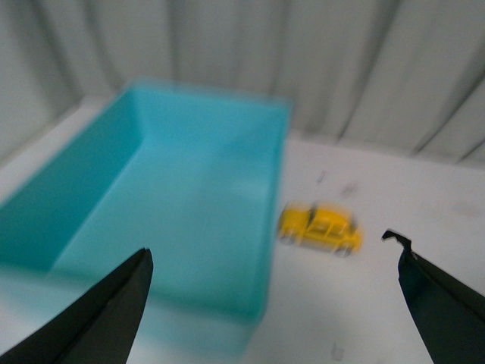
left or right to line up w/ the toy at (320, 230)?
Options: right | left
right

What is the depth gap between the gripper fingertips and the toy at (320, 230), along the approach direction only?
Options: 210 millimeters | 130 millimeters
210 millimeters

